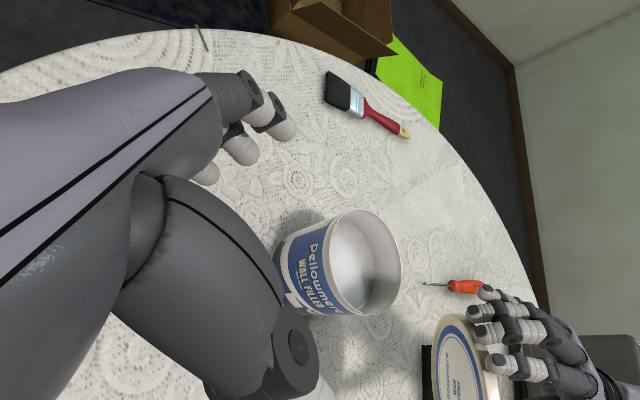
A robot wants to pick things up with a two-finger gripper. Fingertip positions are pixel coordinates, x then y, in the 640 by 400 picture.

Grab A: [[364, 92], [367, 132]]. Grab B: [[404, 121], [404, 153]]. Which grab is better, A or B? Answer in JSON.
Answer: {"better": "A", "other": "off_balance"}

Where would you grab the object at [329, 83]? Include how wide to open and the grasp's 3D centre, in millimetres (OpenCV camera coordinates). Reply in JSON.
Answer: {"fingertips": [[353, 81], [360, 131]], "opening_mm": 86, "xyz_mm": [58, -147, 660]}

